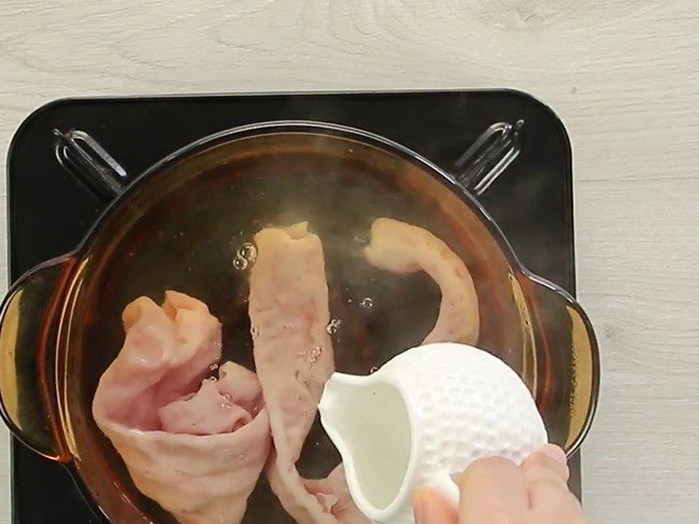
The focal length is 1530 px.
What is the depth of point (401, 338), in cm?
78.7
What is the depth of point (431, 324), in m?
0.787
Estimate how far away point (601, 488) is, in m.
0.857
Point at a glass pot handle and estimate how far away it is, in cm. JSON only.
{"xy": [31, 358], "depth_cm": 75.6}
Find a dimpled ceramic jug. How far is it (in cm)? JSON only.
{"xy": [425, 426], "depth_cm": 62.0}
